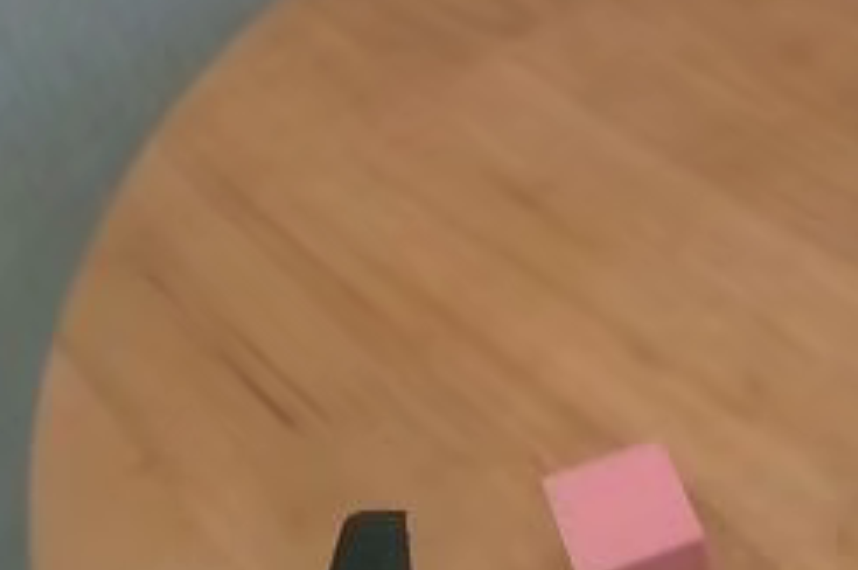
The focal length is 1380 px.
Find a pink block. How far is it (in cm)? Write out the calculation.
Pixel: (632, 533)
Edge pixels: (573, 562), (696, 521)
Size in pixels = √((696 - 573)² + (562 - 521)²) = 130 px
Actual size ≈ 2.8 cm
Depth = focal length · actual size / size in pixels = 1380 · 2.8 / 130 = 29.7 cm
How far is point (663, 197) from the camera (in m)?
0.427
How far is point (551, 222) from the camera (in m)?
0.426
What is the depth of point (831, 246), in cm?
40.1
